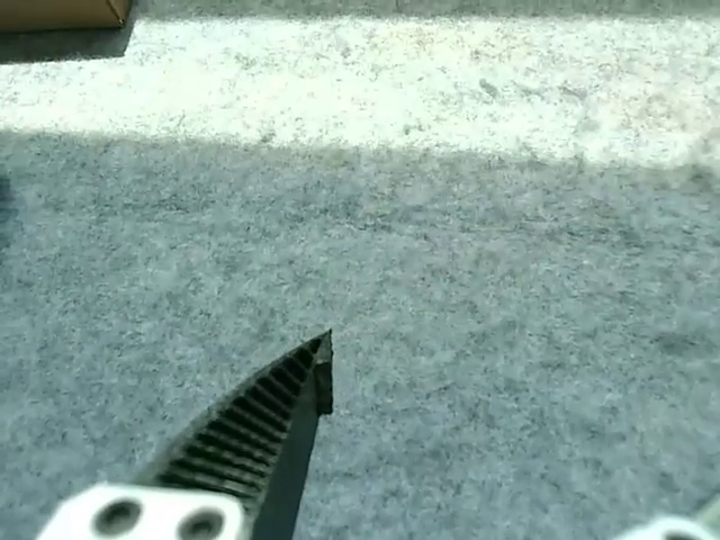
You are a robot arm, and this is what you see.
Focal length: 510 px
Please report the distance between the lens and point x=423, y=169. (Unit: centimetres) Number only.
20.6
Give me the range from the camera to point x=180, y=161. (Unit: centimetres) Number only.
21.9
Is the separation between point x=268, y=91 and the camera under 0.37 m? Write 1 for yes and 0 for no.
1
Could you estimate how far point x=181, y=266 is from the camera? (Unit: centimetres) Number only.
19.8
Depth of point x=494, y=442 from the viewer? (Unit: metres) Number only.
0.162
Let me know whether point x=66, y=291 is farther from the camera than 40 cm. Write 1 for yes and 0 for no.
0
